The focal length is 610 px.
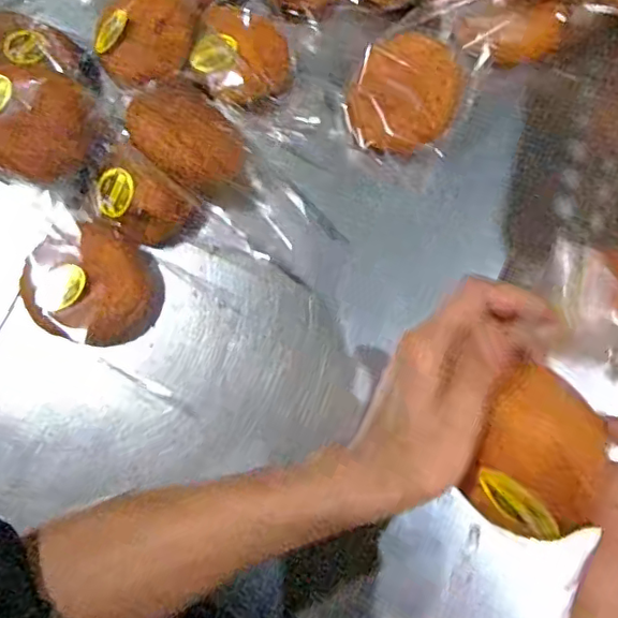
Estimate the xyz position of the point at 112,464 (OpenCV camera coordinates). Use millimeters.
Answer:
(-155, 120, 487)

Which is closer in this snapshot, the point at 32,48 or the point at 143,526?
the point at 143,526

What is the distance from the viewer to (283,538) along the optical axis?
0.333 meters

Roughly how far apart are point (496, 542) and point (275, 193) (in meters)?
0.320

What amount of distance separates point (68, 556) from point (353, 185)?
0.347 metres

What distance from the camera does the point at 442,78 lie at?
18.85 inches

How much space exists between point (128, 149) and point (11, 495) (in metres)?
0.283

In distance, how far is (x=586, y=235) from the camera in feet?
1.756

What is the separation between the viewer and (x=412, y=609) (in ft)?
1.594

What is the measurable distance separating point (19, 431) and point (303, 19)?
16.73 inches

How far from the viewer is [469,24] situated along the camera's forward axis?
48.3 centimetres

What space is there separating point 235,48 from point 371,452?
0.348 meters

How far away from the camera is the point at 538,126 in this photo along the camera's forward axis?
0.544 meters

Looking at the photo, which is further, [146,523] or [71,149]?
[71,149]

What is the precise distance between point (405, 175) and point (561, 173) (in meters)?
0.145

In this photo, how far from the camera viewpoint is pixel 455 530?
19.15 inches

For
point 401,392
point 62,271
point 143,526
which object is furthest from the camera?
point 62,271

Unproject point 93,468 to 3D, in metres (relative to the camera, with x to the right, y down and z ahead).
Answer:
(-0.170, 0.124, 0.487)

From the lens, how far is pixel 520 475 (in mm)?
306

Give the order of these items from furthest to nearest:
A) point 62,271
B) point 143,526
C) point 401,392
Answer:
point 62,271 > point 143,526 > point 401,392

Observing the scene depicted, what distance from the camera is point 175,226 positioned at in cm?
49.3

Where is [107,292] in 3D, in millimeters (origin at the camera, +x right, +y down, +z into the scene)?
(-160, -14, 476)
